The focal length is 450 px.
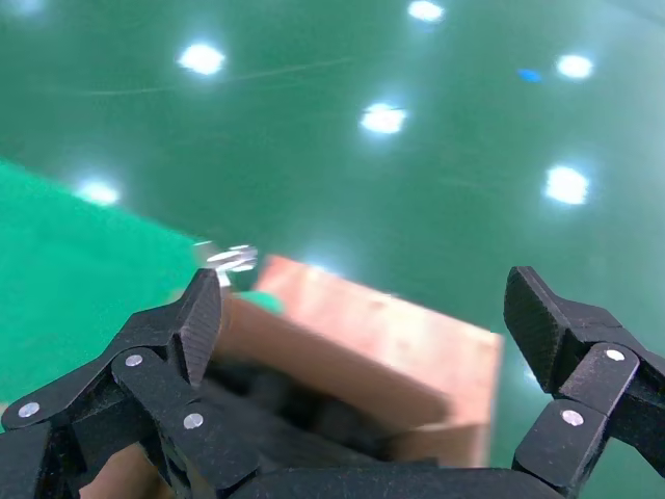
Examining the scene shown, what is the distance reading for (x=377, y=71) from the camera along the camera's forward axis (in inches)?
27.29

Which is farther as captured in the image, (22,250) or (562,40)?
(562,40)

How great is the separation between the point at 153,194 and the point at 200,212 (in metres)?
0.065

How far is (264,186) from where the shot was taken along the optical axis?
1.980 ft

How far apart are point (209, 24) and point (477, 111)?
42.9 centimetres

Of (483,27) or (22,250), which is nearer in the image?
(22,250)

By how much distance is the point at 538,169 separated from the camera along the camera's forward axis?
0.654 m

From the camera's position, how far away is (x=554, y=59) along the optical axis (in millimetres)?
743

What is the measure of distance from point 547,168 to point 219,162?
465mm

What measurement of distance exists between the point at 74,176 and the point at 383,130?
420 mm

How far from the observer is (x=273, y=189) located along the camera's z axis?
0.603m

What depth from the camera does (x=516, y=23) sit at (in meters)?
0.764

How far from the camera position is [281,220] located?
58.8 cm

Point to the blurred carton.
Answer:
(380, 355)

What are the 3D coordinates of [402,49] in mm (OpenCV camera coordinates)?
(110, -315, 715)

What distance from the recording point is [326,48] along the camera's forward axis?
2.290ft

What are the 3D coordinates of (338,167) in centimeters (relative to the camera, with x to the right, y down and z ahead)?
(0.8, -11.2, 62.5)
